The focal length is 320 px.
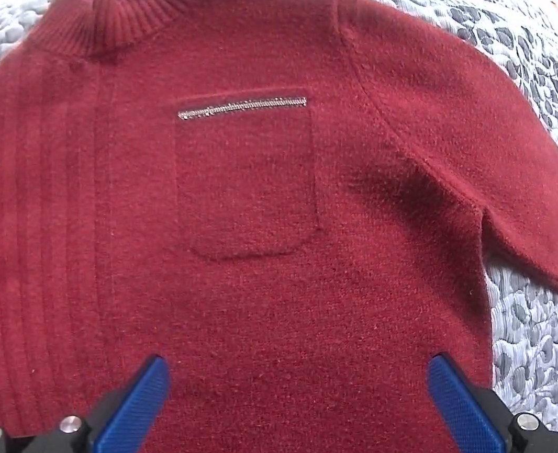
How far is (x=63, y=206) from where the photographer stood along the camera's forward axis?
18.0 cm

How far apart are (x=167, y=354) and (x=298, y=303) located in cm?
8.2

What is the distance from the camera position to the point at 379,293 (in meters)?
0.182

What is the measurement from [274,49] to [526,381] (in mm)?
333

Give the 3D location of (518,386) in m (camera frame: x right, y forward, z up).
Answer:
(0.198, 0.185, -0.127)

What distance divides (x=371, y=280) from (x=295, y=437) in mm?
107

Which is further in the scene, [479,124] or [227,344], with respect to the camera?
[479,124]

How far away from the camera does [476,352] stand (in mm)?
177

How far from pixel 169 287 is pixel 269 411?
0.305 ft

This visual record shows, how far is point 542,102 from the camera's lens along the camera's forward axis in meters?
0.237

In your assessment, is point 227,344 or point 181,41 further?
point 181,41

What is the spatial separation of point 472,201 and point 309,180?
0.104 m

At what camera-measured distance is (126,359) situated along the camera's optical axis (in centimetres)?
16.5

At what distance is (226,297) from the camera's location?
177 millimetres

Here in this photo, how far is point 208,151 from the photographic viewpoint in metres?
0.194

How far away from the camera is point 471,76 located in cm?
20.6

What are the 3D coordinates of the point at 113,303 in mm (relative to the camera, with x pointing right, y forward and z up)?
(-101, 172, -43)

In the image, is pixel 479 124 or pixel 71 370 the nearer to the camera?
pixel 71 370

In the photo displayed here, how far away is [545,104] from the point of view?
239mm

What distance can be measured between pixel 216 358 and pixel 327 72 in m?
0.197

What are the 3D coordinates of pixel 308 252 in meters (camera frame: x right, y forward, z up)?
(0.017, 0.185, -0.015)
